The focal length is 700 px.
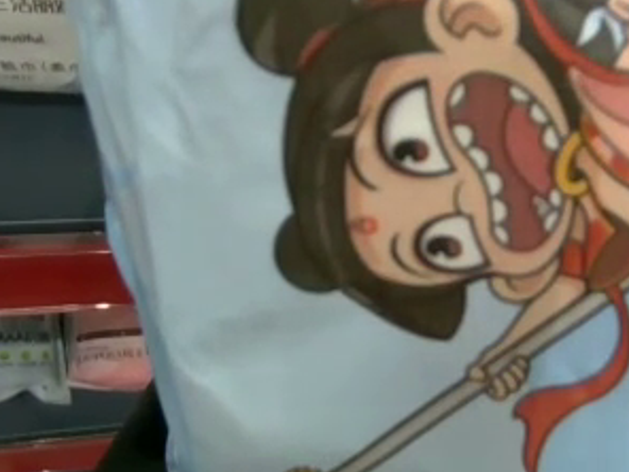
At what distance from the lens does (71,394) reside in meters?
0.69

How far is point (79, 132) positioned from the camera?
34.6 cm

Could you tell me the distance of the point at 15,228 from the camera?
0.32m

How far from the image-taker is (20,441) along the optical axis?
0.67m

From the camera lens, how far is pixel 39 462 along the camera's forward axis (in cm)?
68.5

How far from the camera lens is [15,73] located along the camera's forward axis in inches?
12.85
